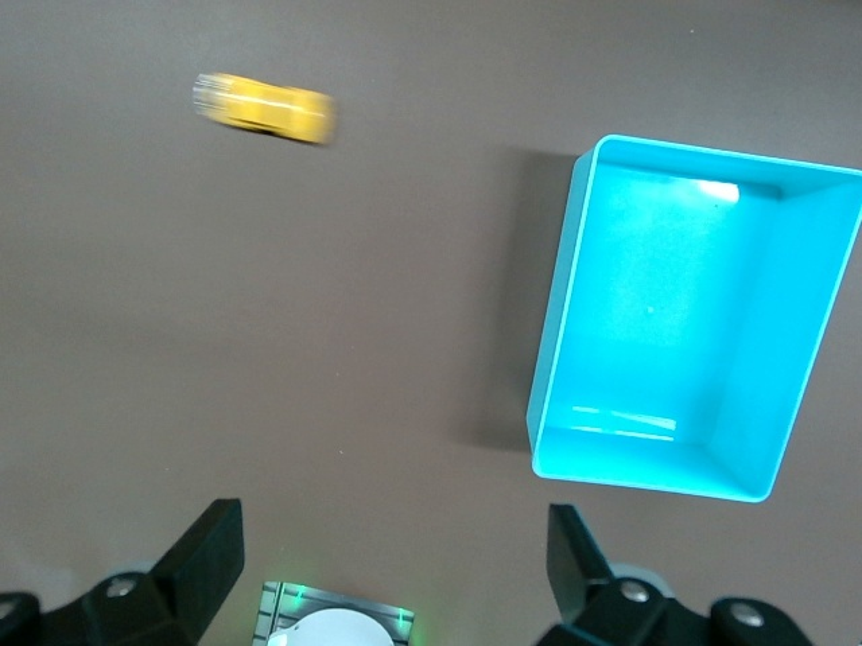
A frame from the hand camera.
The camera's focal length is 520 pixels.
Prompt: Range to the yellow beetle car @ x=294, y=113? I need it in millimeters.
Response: Maybe 522 mm.

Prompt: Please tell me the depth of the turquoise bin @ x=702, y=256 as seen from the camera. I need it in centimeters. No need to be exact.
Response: The turquoise bin @ x=702, y=256 sits about 55 cm away.

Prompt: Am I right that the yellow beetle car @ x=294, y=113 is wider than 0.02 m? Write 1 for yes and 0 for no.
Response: 1

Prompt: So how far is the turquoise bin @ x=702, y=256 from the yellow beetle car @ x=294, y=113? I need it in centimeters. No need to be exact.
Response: I get 45 cm.

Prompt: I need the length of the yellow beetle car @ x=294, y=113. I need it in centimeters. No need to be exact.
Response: 14 cm or so.

